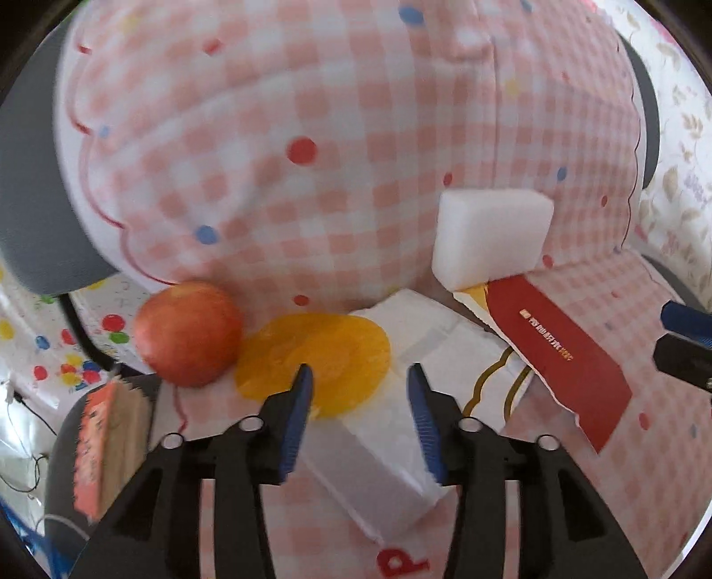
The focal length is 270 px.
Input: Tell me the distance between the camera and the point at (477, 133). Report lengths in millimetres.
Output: 142 mm
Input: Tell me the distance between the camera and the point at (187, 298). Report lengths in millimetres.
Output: 153 mm
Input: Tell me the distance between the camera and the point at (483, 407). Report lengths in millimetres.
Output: 133 mm
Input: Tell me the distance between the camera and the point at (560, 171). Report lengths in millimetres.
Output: 174 mm
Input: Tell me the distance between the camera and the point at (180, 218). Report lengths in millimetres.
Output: 133 mm
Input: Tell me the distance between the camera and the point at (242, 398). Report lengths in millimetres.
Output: 159 mm
